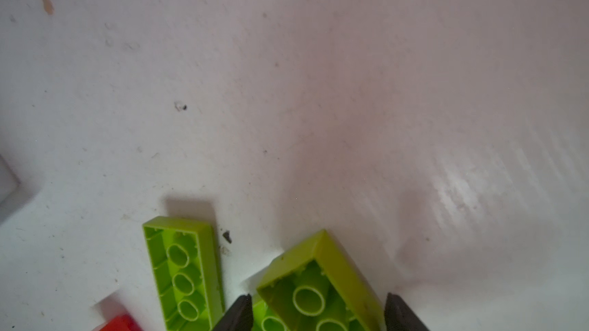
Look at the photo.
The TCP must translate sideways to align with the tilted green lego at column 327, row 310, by 0.6 cm to the right.
